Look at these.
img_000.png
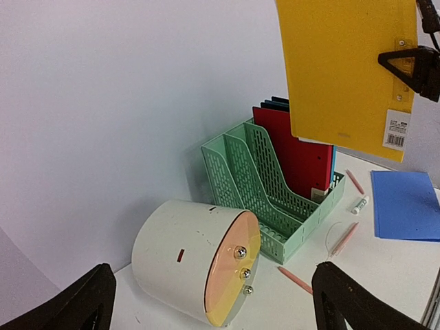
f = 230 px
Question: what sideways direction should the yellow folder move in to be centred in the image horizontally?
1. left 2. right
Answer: 1. left

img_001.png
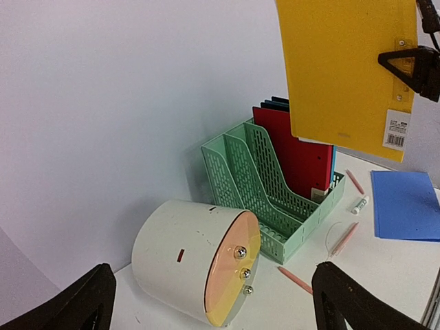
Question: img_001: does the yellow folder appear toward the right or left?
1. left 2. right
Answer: 2. right

